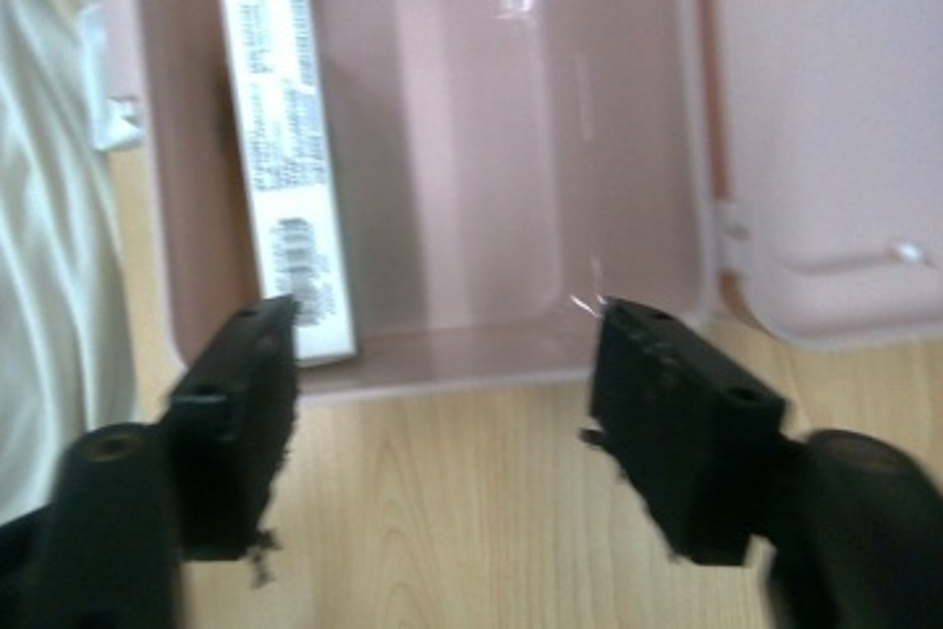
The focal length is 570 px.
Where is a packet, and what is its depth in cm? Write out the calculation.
Location: (286, 169)
Opposite edges: (248, 186), (331, 174)
Span in pixels = sqrt((331 - 248)^2 + (186 - 174)^2) = 84 px
Actual span: about 2.9 cm
Depth = focal length * actual span / span in pixels = 570 * 2.9 / 84 = 19.7 cm
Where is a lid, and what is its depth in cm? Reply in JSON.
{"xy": [831, 158], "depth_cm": 21.7}
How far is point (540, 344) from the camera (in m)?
0.276
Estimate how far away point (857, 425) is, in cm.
28.8
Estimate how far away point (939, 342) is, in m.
0.281
